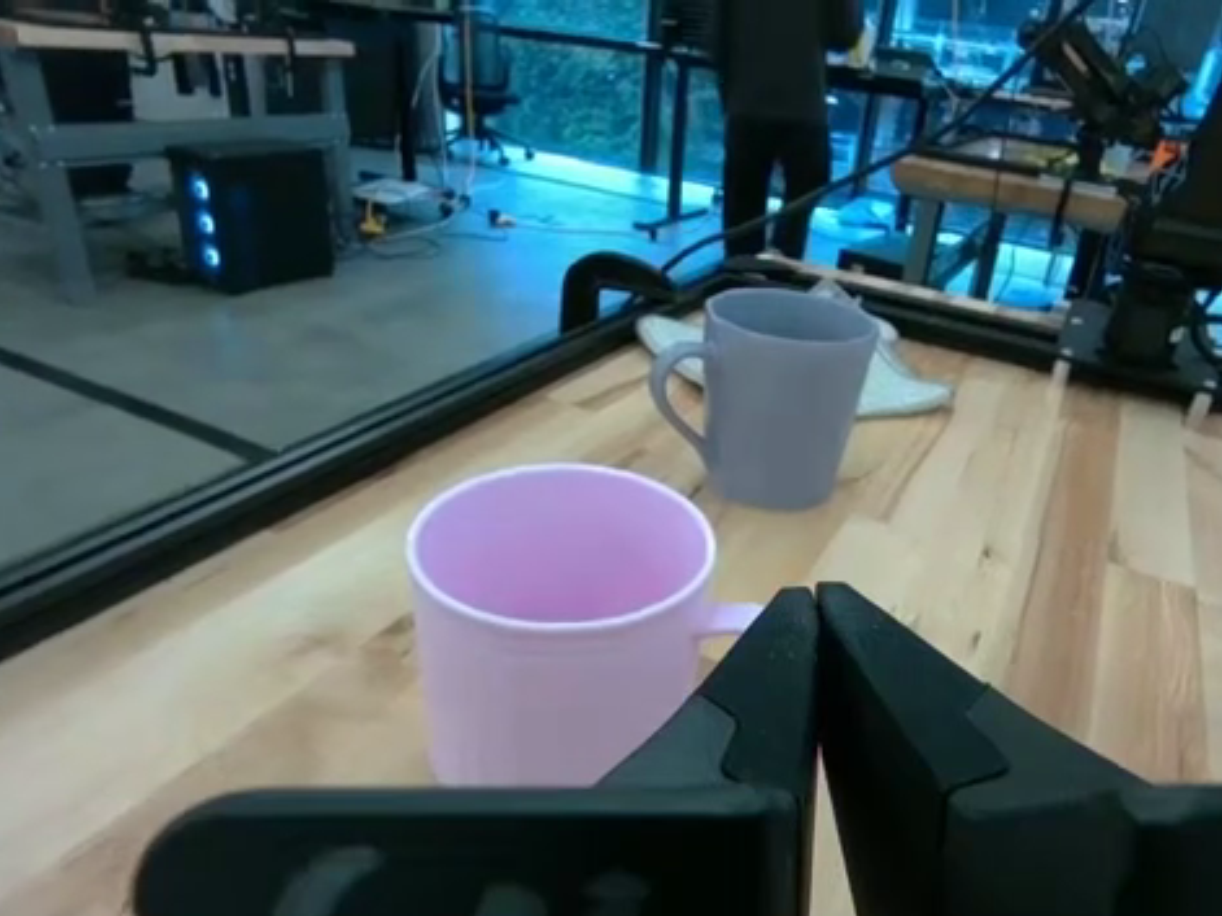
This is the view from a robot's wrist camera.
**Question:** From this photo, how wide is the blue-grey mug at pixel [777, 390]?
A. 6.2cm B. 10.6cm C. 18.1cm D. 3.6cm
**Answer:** B. 10.6cm

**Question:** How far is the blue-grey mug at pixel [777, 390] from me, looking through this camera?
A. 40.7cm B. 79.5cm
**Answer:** A. 40.7cm

